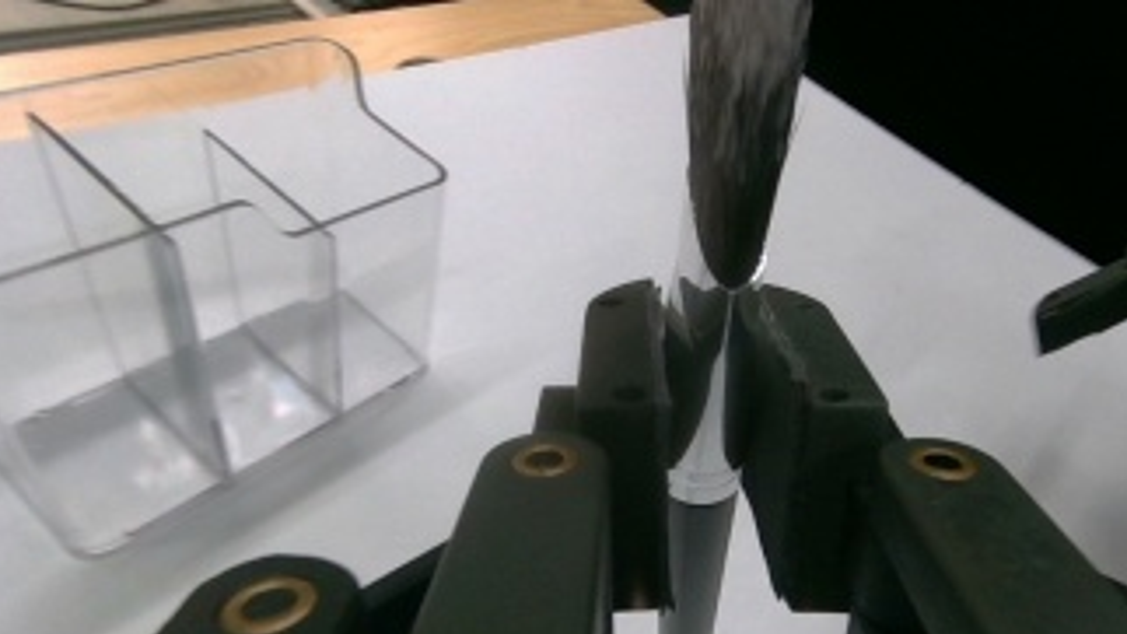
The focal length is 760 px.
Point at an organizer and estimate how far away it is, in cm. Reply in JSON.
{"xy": [110, 334], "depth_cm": 17.1}
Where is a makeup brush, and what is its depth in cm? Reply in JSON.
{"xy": [726, 138], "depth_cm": 8.4}
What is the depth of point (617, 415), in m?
0.086
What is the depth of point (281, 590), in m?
0.065
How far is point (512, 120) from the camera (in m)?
0.424
